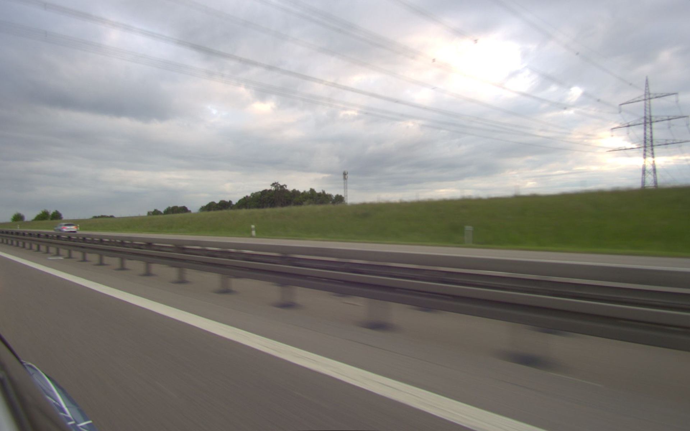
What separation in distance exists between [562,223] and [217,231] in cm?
3464

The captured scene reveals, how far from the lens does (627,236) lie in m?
18.5

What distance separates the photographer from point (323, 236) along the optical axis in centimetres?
3056

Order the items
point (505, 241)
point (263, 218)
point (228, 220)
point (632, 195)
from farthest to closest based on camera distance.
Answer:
point (228, 220)
point (263, 218)
point (632, 195)
point (505, 241)

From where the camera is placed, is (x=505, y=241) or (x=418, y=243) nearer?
(x=505, y=241)

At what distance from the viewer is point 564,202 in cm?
2547

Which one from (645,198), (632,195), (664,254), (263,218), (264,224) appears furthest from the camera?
(263,218)

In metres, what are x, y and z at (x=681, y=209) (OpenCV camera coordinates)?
(19.05, -0.27, 20.00)

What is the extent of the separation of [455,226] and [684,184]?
54.2 feet

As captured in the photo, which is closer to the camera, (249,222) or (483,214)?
(483,214)

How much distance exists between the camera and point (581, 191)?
26886 mm

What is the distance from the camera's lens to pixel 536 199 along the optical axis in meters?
27.3

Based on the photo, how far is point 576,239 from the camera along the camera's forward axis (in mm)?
19333

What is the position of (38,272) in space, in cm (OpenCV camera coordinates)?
(-906, 170, 1079)

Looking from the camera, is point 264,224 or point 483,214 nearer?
point 483,214

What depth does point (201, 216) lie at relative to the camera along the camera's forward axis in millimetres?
55173

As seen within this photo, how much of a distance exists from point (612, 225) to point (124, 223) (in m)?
74.6

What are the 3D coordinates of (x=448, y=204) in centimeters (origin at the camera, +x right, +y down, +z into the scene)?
(970, -88, 3197)

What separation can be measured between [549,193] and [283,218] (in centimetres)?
2637

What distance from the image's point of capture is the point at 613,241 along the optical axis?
59.6 feet

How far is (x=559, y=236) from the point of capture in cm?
2015

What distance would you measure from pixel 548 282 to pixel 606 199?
24.6 m

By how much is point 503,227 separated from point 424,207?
919 cm
